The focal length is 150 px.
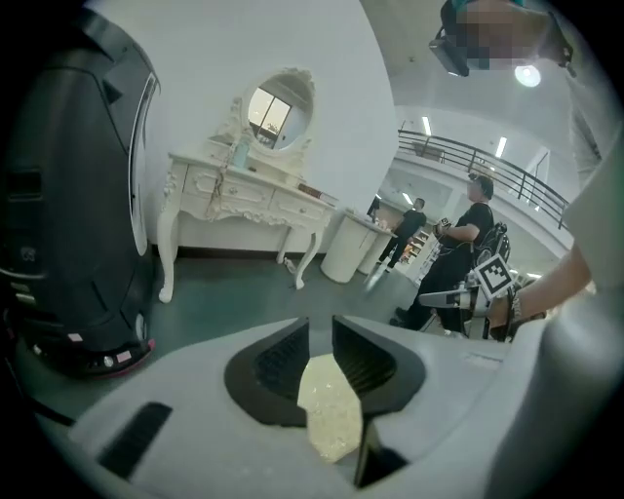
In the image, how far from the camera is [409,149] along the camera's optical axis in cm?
321.1

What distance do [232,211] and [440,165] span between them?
13.477 feet

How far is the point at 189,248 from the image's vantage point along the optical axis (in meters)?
0.917

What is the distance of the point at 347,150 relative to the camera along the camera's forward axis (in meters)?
1.275

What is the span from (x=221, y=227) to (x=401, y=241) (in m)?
3.035

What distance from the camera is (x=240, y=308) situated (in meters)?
0.820

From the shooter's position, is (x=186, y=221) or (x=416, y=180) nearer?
(x=186, y=221)

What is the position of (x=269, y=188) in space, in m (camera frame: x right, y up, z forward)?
(-0.221, 0.301, 0.684)

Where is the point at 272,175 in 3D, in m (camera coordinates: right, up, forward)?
(-0.293, 0.516, 0.954)

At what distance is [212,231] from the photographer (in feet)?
3.209

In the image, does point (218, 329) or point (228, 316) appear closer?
point (218, 329)

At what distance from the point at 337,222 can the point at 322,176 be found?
0.659 meters

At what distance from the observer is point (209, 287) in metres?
0.826

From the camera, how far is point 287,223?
0.852 meters

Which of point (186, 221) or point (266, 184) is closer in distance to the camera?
point (266, 184)

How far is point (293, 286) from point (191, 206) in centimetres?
97.3

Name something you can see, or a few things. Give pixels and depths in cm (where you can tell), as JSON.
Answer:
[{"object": "cream seat", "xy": [329, 413]}, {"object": "white carved dressing table", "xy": [243, 196], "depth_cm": 61.6}, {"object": "white round cabinet", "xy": [345, 243], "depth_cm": 149.6}, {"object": "big black machine", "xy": [68, 196]}]

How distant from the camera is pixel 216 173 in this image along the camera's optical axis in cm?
48.0
